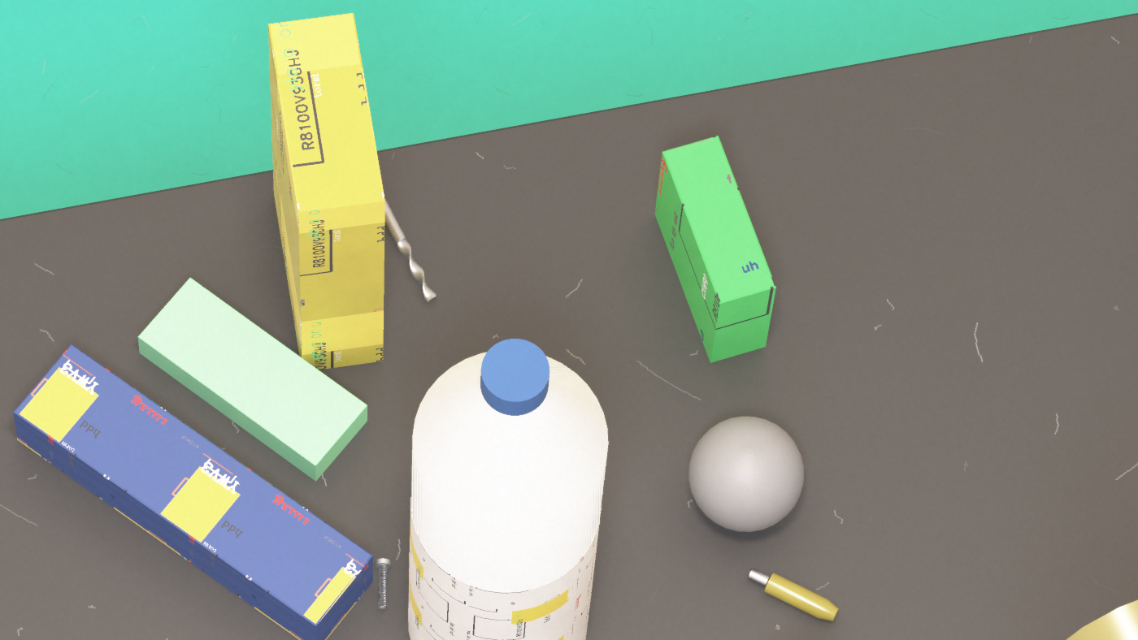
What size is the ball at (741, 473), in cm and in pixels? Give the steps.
Real size: about 5.6 cm
Opposite edges: (688, 473), (803, 473)
Size in the image = 803 - 688 = 115 px
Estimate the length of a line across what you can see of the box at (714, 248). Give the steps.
Real size: about 11.1 cm
Opposite edges: (677, 148), (752, 349)
Size in the image = sqrt((752 - 677)^2 + (349 - 148)^2) = 215 px
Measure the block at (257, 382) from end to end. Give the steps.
Real size: about 11.5 cm
Opposite edges: (160, 311), (345, 446)
Size in the image = sqrt((345 - 160)^2 + (446 - 311)^2) = 229 px
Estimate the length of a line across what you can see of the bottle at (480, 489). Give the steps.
Real size: about 8.6 cm
Opposite edges: (412, 487), (602, 493)
Size in the image = sqrt((602 - 412)^2 + (493 - 487)^2) = 190 px
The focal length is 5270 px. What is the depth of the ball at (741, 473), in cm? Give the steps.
Depth = focal length * real size / size in the image = 5270 * 5.6 / 115 = 256.6 cm
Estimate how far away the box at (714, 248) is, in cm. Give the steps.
Depth = focal length * real size / size in the image = 5270 * 11.1 / 215 = 272.1 cm
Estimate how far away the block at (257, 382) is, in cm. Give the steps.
Depth = focal length * real size / size in the image = 5270 * 11.5 / 229 = 264.7 cm
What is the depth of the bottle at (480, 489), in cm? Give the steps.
Depth = focal length * real size / size in the image = 5270 * 8.6 / 190 = 238.5 cm
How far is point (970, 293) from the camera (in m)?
2.660
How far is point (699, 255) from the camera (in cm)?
258.7
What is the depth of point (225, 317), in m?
2.617
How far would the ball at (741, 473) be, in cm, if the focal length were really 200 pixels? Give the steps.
Depth = focal length * real size / size in the image = 200 * 5.6 / 115 = 9.7 cm
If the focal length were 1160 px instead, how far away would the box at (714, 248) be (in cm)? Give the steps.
Depth = focal length * real size / size in the image = 1160 * 11.1 / 215 = 59.9 cm
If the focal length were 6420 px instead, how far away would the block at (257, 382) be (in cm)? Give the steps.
Depth = focal length * real size / size in the image = 6420 * 11.5 / 229 = 322.4 cm
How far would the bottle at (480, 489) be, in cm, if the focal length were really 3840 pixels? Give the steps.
Depth = focal length * real size / size in the image = 3840 * 8.6 / 190 = 173.8 cm
